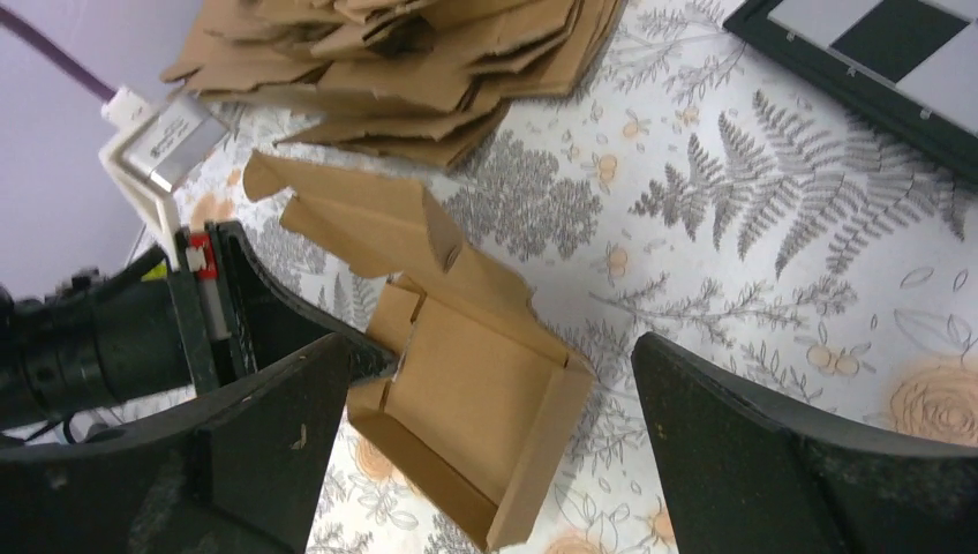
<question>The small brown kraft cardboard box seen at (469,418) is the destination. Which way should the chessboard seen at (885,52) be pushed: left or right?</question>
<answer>left</answer>
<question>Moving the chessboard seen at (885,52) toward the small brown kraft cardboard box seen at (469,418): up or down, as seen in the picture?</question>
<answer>down</answer>
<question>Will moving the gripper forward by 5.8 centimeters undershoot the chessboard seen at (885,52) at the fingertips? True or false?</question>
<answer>true</answer>
